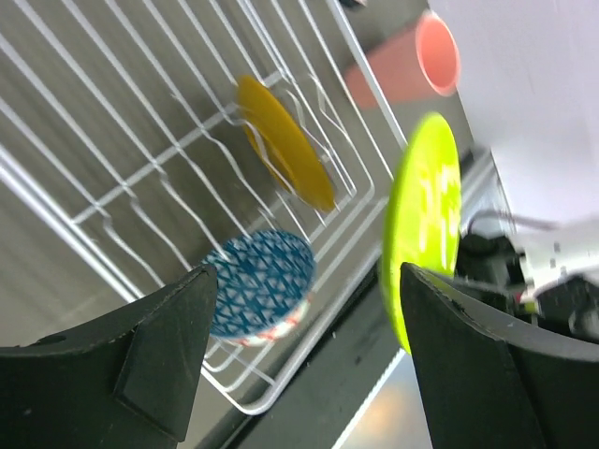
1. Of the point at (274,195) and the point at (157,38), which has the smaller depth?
The point at (157,38).
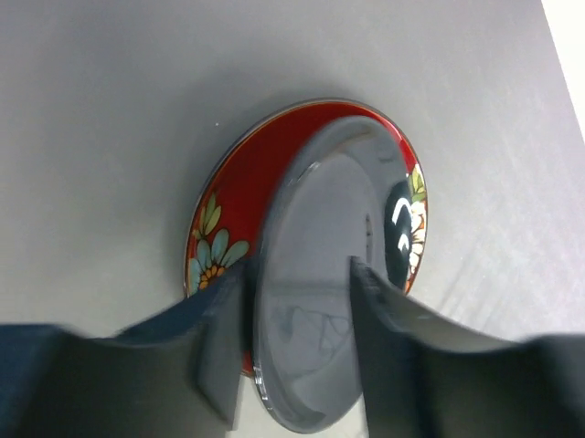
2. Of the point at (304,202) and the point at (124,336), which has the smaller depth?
The point at (124,336).
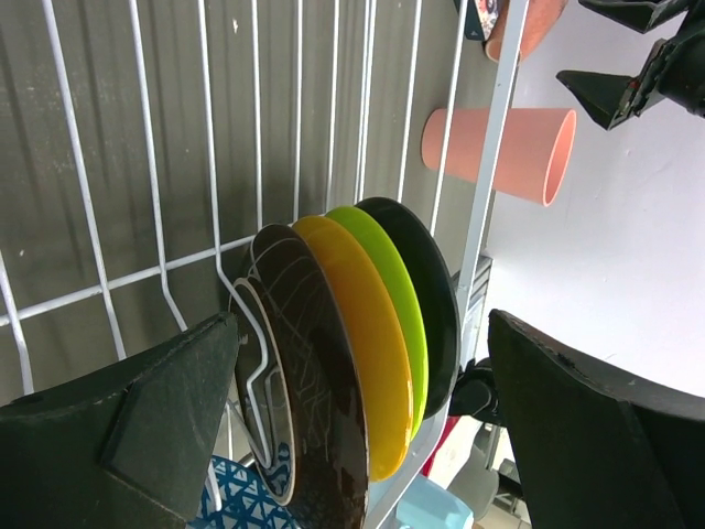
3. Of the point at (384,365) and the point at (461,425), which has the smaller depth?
The point at (384,365).
